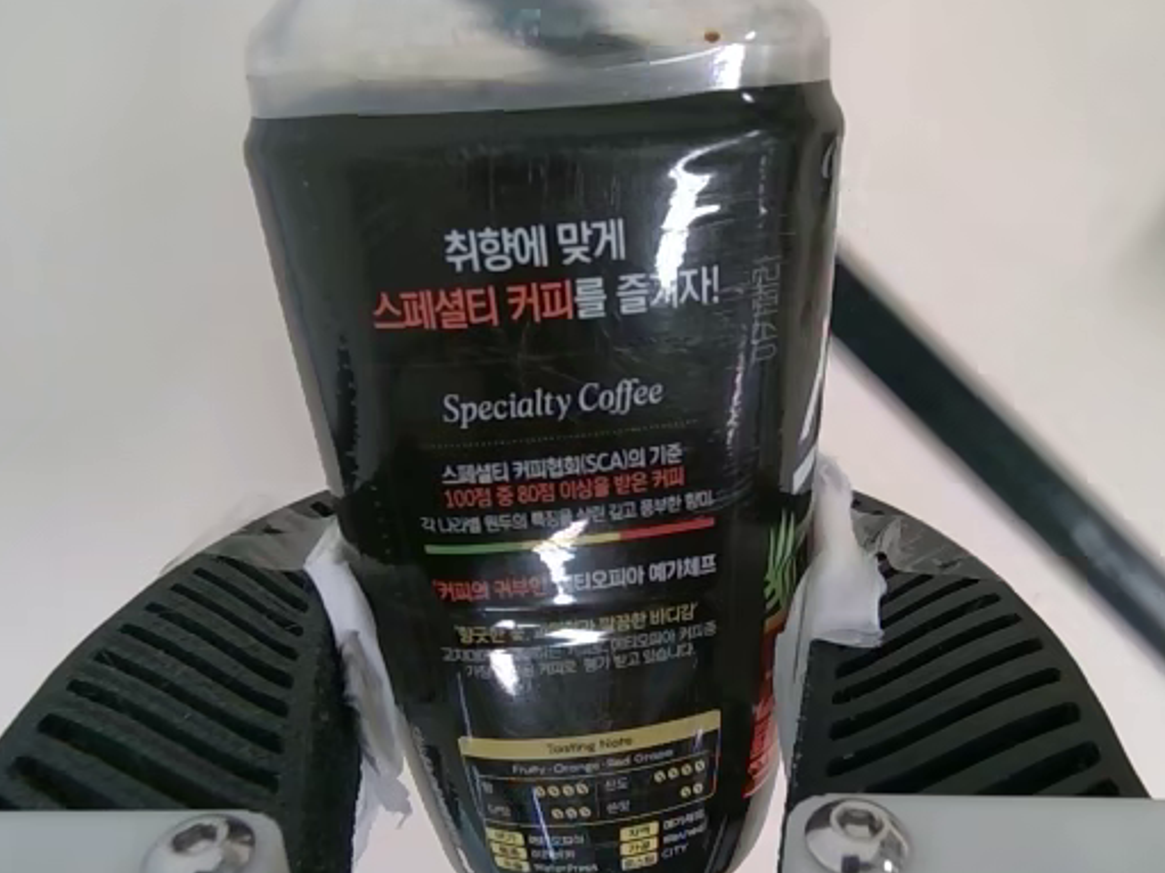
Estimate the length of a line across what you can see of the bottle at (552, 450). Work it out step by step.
Real span: about 5.2 cm
Edge pixels: (320, 450), (815, 450)
Span in the image = 815 - 320 = 495 px
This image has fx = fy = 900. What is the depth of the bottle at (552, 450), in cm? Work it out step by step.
Distance = focal length * real span / span in the image = 900 * 5.2 / 495 = 9.5 cm
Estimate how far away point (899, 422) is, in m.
0.24
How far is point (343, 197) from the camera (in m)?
0.08
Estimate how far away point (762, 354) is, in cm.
8.7
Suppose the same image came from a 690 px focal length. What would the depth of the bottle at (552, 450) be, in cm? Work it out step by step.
Distance = focal length * real span / span in the image = 690 * 5.2 / 495 = 7.2 cm
